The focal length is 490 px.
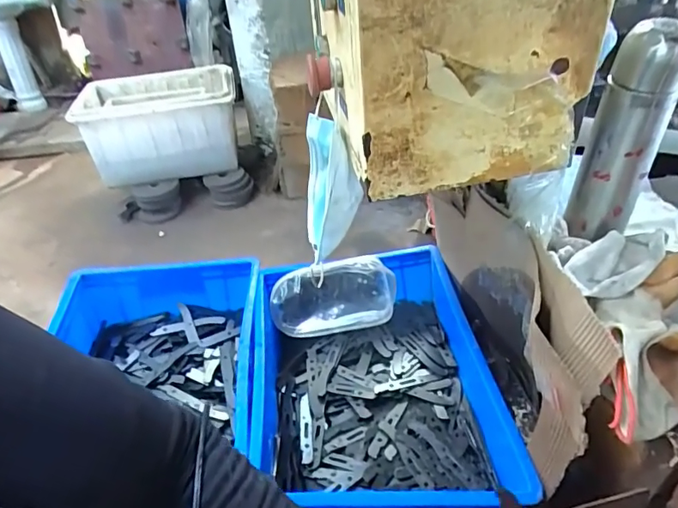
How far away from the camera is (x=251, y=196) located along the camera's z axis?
2.25 m

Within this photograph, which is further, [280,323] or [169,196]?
[169,196]

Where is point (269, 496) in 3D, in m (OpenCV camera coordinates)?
(-0.041, 0.144, 0.292)

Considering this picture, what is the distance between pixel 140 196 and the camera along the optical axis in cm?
217.3

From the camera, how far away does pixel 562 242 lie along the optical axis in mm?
509

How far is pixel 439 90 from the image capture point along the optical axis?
1.290 ft

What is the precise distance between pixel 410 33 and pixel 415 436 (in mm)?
474

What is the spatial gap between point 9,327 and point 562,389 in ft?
1.37

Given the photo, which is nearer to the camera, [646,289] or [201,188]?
[646,289]

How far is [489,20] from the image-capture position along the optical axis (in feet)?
1.18

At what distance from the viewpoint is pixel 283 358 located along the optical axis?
0.77m

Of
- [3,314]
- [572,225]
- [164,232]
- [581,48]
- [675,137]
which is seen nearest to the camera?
[3,314]

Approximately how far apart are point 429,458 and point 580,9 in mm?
495

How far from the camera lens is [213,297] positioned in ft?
2.82

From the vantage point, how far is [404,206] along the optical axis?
2086mm

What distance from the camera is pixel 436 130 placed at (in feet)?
1.37

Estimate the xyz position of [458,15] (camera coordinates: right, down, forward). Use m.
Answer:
(0.089, -0.178, 0.366)

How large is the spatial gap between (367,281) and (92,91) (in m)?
2.03

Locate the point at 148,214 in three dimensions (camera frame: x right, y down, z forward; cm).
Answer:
(-83.6, -17.1, 215.4)

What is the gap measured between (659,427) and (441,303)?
1.357 feet

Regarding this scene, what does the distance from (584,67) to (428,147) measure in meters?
0.14

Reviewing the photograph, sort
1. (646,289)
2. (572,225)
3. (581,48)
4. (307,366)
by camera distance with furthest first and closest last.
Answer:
(307,366)
(572,225)
(646,289)
(581,48)

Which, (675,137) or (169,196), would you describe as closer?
(675,137)
